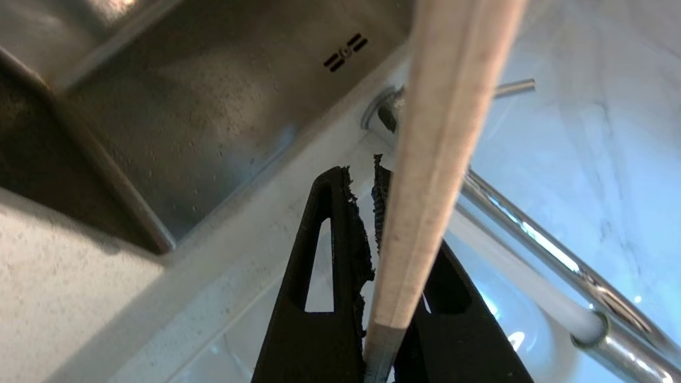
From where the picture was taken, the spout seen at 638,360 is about 22 cm away.
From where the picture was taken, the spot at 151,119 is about 39 cm away.
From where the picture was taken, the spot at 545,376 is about 42 cm away.
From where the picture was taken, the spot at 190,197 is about 37 cm away.
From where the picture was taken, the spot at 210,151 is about 39 cm away.
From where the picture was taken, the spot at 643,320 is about 34 cm away.
